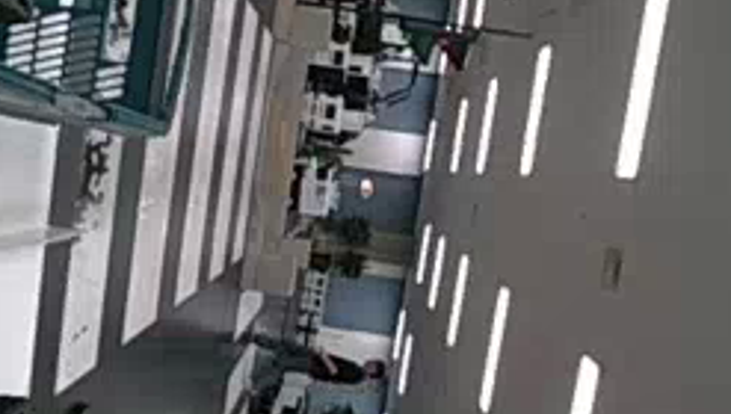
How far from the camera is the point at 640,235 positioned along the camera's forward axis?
391.9 cm

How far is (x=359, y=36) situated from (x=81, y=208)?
8156 millimetres

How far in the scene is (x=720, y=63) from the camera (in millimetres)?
3380

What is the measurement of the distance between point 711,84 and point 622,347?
1510 mm

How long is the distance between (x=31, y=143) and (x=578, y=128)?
5145mm

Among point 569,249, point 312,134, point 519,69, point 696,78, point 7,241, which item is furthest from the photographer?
point 312,134

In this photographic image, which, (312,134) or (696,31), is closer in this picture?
(696,31)

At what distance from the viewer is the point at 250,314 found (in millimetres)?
7814

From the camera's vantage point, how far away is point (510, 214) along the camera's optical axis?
7.037 meters

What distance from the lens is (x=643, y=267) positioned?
12.557 feet

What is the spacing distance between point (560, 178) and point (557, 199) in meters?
0.173

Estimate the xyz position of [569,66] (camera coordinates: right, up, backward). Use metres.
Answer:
(1.712, 1.204, -5.787)

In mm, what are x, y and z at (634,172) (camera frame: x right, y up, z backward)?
(1594, 205, -4124)

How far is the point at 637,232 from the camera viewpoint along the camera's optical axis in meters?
3.987

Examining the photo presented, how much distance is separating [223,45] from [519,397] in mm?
3798

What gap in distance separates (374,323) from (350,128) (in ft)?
17.559

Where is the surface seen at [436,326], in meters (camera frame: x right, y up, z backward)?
(1.051, -1.856, -10.173)

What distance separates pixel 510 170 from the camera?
7.338 meters

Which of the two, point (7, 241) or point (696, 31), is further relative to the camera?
point (696, 31)

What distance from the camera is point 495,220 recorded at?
758.5cm

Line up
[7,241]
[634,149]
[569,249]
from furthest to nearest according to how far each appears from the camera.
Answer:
[569,249], [634,149], [7,241]

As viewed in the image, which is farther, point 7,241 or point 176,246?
point 176,246

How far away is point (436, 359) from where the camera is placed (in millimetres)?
9654
